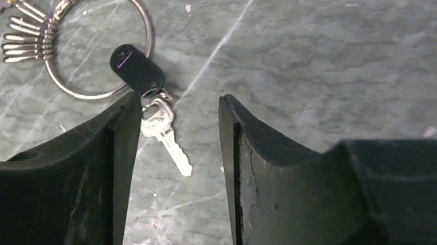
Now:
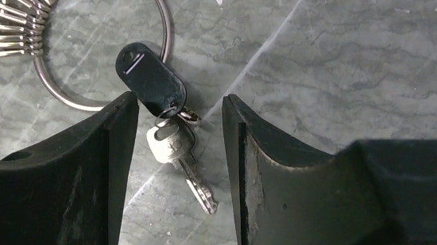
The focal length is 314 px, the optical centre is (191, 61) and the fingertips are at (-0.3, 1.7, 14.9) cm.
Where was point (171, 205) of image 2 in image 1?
[156, 171]
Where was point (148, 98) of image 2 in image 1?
[135, 86]
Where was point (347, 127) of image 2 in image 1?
[288, 97]
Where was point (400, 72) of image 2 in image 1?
[324, 53]
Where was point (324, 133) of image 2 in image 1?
[272, 103]
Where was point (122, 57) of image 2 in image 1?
[115, 56]
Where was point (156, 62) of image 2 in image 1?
[142, 58]
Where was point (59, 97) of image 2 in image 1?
[66, 91]
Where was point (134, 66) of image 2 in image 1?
[124, 62]
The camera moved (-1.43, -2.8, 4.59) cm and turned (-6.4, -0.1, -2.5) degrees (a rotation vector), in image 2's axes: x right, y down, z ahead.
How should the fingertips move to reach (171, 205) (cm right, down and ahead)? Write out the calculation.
Match in image 1: (156, 171)
Lens distortion: small
With the camera's turn undone = (156, 171) rotated by (6.4, 0.1, 2.5) degrees = (154, 131)
Disparity in y = 131 - 205 = -74 px
Pixels from centre = 131 - 61 = 70 px
Depth = (focal length * move down - pixels from centre * move ahead) / disparity = (314 * (-2.8) - 70 * 4.59) / (-74) = (-879.2 - 321.3) / (-74) = -1200.5 / (-74) = 16.2 cm
Right of the camera = (x - centre x) * depth / focal length = (171 - 191) * 16.2 / 314 = -1.0 cm
Down from the camera = (y - centre y) * depth / focal length = (205 - 61) * 16.2 / 314 = 7.4 cm
Offset = (right, down, depth) - fingertips = (-1.0, 7.4, 16.2) - (-0.3, 1.7, 14.9) = (-0.7, 5.7, 1.3) cm
Between the fingers? no
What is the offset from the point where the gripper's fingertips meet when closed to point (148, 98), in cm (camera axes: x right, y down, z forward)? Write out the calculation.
Match in image 1: (135, 86)
Lens distortion: small
With the camera's turn undone = (135, 86) rotated by (6.4, 0.1, 2.5) degrees = (135, 48)
Disparity in y = 48 - 98 = -50 px
Pixels from centre = 48 - 61 = -13 px
Depth = (focal length * move down - pixels from centre * move ahead) / disparity = (314 * (-2.8) - (-13) * 4.59) / (-50) = (-879.2 - (-59.67)) / (-50) = -819.53 / (-50) = 16.4 cm
Right of the camera = (x - centre x) * depth / focal length = (148 - 191) * 16.4 / 314 = -2.2 cm
Down from the camera = (y - centre y) * depth / focal length = (98 - 61) * 16.4 / 314 = 1.9 cm
Offset = (right, down, depth) - fingertips = (-2.2, 1.9, 16.4) - (-0.3, 1.7, 14.9) = (-1.9, 0.2, 1.5) cm
Between the fingers? maybe
